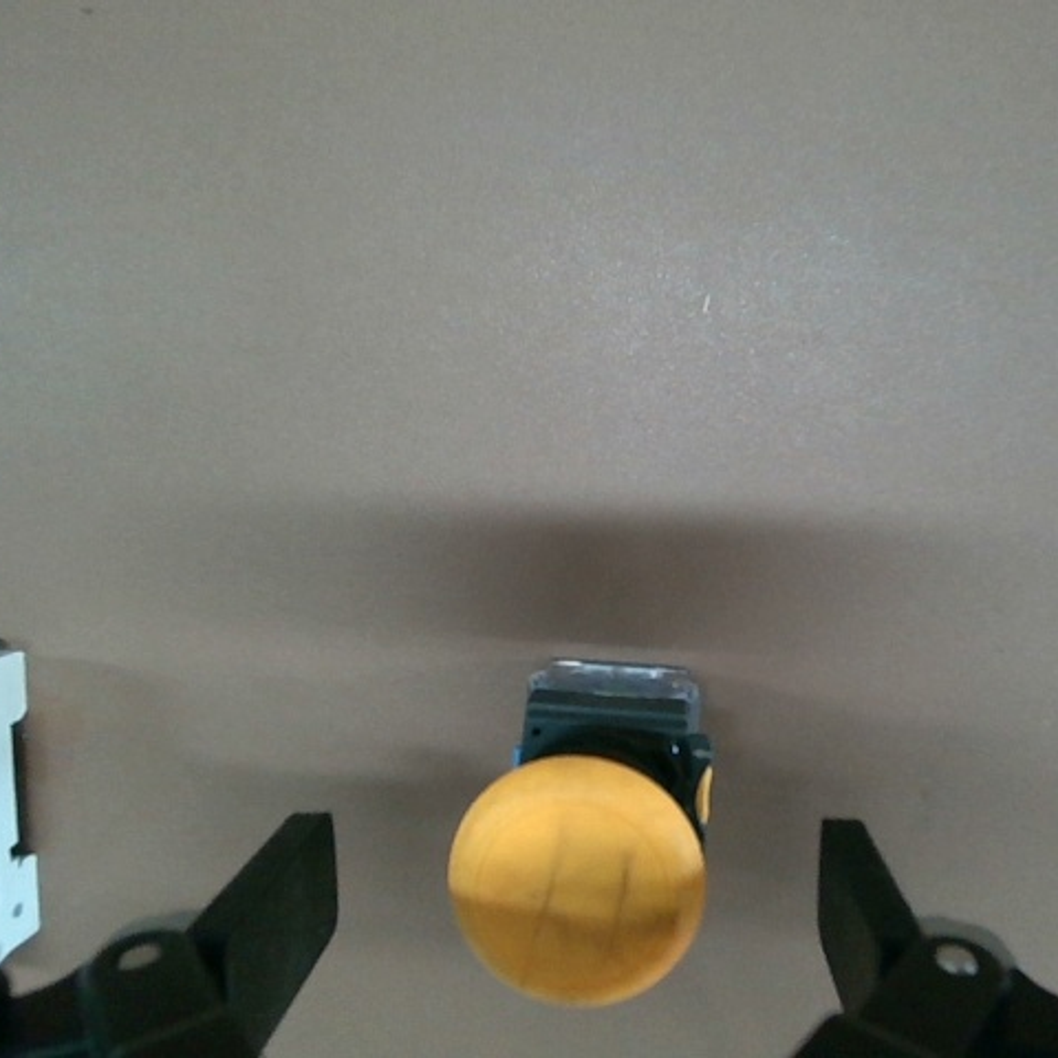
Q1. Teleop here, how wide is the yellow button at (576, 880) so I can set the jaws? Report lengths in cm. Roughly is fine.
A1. ~4 centimetres

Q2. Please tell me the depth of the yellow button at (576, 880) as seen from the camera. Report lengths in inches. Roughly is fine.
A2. ~5 inches

